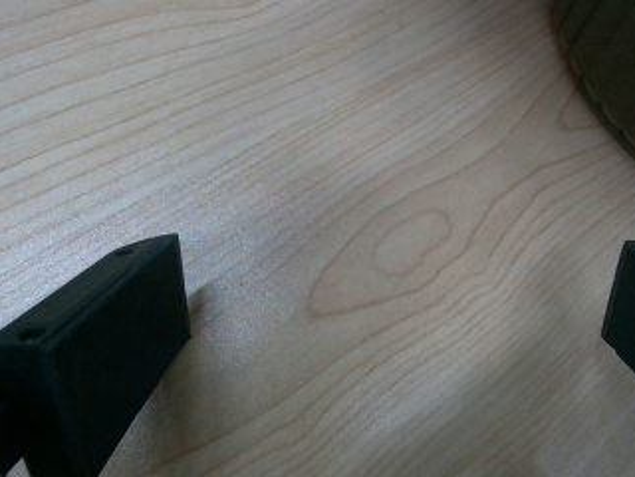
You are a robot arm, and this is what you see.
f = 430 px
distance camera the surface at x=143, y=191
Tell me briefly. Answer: Roughly 113 millimeters.
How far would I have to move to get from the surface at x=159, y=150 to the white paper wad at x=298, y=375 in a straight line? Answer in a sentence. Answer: This photo doesn't show any white paper wad.
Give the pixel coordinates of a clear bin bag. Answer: I can't see the clear bin bag here.
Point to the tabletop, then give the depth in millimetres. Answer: x=401, y=289, 105 millimeters
